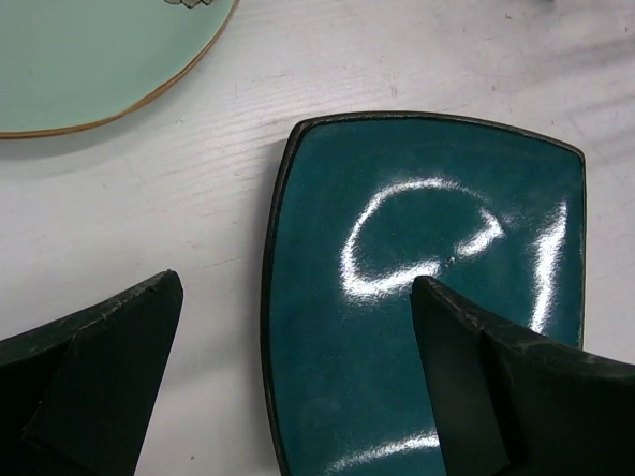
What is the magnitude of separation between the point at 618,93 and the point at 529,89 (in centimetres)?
7.4

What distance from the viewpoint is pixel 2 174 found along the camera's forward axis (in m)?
0.165

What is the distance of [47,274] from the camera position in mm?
172

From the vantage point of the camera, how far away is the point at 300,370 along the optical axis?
19.1 centimetres

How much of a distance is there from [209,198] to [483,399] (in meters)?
0.144

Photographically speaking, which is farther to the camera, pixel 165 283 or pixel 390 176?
pixel 390 176

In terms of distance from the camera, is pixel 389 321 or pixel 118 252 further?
pixel 389 321

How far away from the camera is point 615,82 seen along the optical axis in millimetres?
272

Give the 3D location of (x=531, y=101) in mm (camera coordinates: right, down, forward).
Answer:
(127, -81, 251)

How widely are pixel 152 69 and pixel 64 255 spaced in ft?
0.280

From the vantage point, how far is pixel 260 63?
0.197 meters

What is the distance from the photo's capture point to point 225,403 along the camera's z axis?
7.78 inches

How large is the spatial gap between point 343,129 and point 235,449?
0.159 metres

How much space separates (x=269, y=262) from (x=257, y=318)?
0.035 metres

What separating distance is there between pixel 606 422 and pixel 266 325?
0.472ft

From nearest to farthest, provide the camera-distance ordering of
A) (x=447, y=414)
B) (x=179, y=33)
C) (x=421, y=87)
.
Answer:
(x=447, y=414) < (x=179, y=33) < (x=421, y=87)

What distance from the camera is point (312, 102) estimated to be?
207 millimetres

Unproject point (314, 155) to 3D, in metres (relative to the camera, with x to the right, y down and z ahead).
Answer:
(-0.001, -0.036, 0.184)

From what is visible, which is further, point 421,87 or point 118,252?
point 421,87

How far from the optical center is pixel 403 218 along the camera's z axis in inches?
8.12

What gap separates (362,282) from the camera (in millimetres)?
202

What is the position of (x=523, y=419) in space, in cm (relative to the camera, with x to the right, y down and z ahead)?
(3.5, 3.1, 7.2)

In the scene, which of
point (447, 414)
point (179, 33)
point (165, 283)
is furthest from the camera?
point (179, 33)
